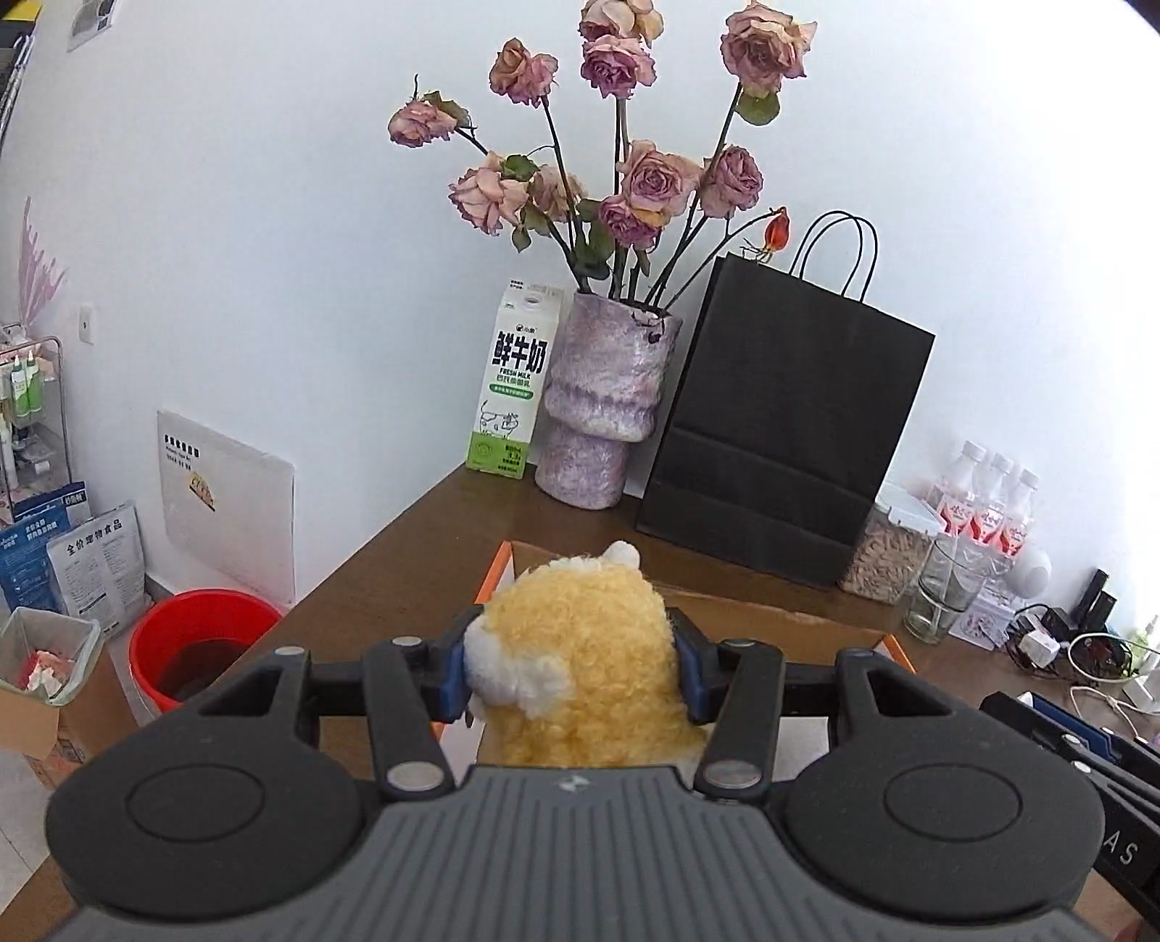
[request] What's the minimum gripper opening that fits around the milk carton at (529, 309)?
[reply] 7.1 cm
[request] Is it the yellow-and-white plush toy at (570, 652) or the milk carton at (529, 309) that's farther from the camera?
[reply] the milk carton
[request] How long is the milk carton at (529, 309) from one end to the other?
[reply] 23.5 cm
